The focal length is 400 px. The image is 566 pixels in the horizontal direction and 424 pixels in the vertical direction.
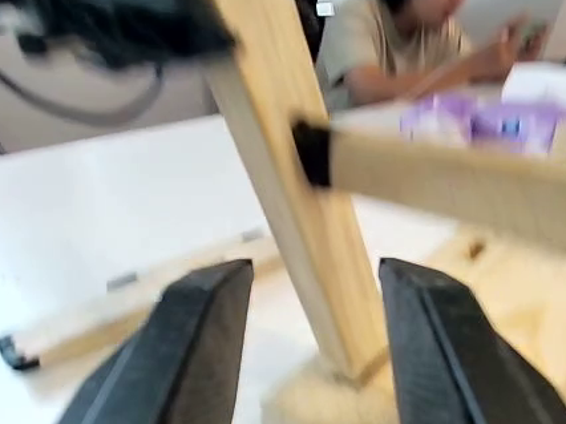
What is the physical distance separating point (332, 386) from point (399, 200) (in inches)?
3.92

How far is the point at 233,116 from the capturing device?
0.15 m

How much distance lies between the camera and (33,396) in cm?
21.9

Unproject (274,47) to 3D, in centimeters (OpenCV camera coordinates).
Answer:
(-0.3, -5.6, 14.6)

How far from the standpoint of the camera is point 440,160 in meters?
0.12

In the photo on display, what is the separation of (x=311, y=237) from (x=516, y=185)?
0.07 meters

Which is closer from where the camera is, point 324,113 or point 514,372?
point 514,372

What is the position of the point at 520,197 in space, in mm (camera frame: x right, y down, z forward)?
(65, -4, 109)

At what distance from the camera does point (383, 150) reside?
133 mm

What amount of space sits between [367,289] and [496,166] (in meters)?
0.09

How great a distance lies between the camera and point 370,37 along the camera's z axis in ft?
3.51

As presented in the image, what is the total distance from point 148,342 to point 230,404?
2.5 cm

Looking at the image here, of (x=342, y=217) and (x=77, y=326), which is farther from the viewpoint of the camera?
(x=77, y=326)

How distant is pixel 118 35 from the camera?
0.477 feet

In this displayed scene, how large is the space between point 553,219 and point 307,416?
125 millimetres

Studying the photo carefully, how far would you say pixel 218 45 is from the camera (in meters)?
0.13

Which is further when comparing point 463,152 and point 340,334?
point 340,334

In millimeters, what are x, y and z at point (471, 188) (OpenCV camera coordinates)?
(55, -7, 117)

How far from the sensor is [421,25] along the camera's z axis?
1118mm

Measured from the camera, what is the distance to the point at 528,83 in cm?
56.5

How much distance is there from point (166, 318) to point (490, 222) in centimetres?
9.6

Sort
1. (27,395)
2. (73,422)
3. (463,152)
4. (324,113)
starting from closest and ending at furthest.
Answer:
(73,422) < (463,152) < (324,113) < (27,395)

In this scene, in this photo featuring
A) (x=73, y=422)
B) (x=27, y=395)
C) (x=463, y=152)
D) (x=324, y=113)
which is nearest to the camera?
(x=73, y=422)
